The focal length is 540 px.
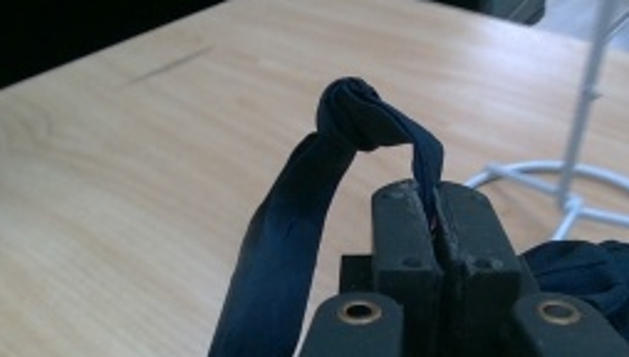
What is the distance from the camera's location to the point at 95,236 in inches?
11.73

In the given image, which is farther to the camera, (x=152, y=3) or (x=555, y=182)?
(x=152, y=3)

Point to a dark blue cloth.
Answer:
(283,229)

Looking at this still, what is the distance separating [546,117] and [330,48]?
0.192 m

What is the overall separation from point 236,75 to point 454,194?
0.352 m

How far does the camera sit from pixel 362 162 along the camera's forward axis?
1.079 ft

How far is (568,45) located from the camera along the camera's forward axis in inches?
17.20

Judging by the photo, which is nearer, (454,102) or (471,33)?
(454,102)

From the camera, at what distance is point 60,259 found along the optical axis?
0.941 ft

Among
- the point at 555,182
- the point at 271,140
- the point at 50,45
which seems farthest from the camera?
the point at 50,45

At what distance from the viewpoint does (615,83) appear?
38.2 centimetres

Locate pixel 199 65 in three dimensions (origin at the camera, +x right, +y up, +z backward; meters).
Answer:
(-0.090, 0.090, -0.452)

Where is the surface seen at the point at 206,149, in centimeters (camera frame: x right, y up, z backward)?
(-6.7, 1.8, -35.4)

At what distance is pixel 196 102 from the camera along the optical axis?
0.403 metres

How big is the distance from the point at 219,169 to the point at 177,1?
0.839 meters

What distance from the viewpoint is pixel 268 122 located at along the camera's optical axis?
375 millimetres

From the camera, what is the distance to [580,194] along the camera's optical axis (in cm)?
28.6

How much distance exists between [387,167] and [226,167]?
0.098 m
